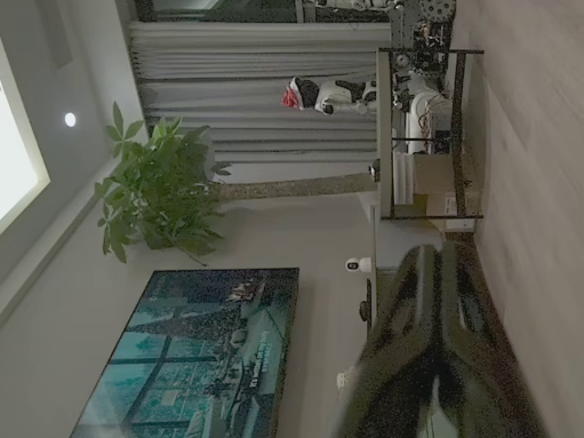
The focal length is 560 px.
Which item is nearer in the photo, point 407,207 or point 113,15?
point 407,207

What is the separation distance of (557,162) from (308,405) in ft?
4.76

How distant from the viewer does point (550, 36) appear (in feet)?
4.69

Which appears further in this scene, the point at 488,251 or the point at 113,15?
the point at 113,15

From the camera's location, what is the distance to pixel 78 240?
3.66 meters

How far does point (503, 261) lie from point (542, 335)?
53.9 centimetres

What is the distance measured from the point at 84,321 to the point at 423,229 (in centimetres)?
167.4

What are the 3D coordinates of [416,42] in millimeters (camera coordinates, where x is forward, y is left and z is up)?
(3426, -755, 1087)

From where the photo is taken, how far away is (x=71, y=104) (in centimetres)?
430.7

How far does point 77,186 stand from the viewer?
14.195 feet

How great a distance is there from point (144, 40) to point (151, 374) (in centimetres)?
241.7

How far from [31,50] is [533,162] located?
10.955 ft

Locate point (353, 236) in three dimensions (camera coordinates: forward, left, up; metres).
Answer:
(3.247, -0.346, -0.102)

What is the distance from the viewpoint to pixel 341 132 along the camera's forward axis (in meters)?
3.99

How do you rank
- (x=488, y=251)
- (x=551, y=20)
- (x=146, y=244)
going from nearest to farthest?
(x=551, y=20), (x=488, y=251), (x=146, y=244)

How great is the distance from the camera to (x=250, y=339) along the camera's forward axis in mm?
2675

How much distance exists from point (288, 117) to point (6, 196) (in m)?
1.72

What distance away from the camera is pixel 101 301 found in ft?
10.42

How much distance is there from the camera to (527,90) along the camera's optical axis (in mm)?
1698

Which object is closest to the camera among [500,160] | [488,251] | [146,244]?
[500,160]

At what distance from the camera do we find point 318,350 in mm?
2621

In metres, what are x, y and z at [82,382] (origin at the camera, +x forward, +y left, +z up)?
(2.756, 0.847, -0.681)

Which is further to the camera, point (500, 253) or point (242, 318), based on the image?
point (242, 318)
